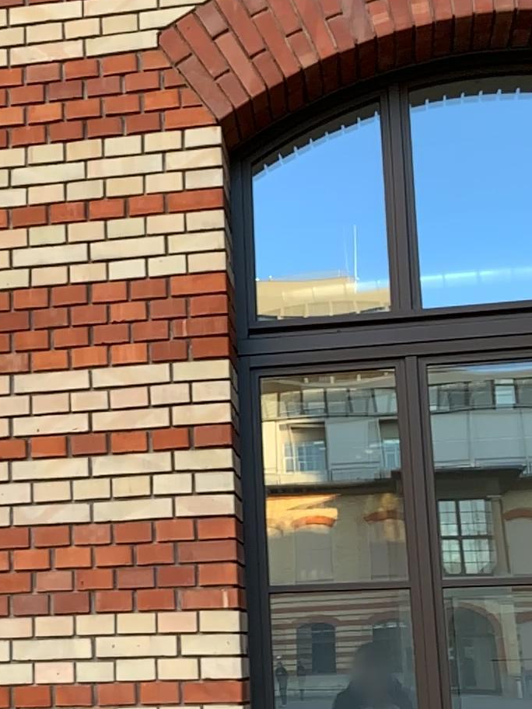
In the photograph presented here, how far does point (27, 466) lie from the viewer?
3.86 meters

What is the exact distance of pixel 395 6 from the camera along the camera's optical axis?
4109mm

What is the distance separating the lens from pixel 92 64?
13.7 feet

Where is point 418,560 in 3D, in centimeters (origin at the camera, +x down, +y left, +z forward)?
(65, -48, 393)

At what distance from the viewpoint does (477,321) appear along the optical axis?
4081mm

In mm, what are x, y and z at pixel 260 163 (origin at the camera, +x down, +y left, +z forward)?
(-646, 19, 4282)

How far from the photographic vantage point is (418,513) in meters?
3.97

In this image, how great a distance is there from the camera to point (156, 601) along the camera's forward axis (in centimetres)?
372

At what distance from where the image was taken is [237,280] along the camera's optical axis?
410 centimetres

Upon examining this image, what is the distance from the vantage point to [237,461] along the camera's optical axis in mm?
3830

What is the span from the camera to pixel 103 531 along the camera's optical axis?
12.4ft
